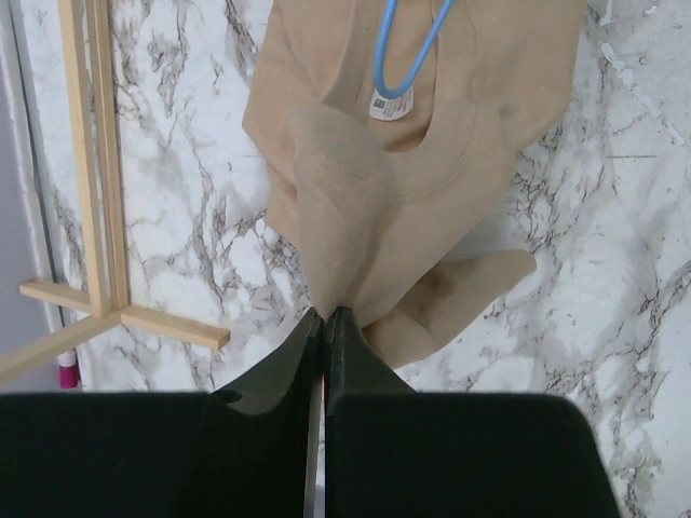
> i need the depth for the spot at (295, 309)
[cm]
Close to 42.8 centimetres.
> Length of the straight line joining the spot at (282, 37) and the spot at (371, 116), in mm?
roughly 106 millimetres
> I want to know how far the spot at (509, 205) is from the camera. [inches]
Its depth is about 13.5 inches.
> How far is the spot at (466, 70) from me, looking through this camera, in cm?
Its depth is about 26.0 centimetres.
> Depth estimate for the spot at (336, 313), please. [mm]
Its depth is about 135 millimetres.
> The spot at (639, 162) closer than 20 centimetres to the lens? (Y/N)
N
